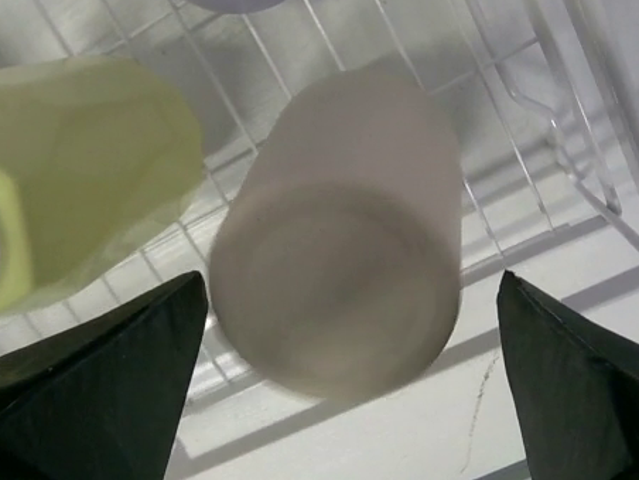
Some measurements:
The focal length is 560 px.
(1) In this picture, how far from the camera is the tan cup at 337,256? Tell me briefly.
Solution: Somewhere near 12.7 centimetres.
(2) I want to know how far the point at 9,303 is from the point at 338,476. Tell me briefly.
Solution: Approximately 26.8 centimetres.
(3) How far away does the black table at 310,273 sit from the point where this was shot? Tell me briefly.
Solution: I can't answer that: there isn't a black table in the photo.
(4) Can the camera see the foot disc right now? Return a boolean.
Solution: false
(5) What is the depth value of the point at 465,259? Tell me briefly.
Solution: Roughly 30.9 centimetres.
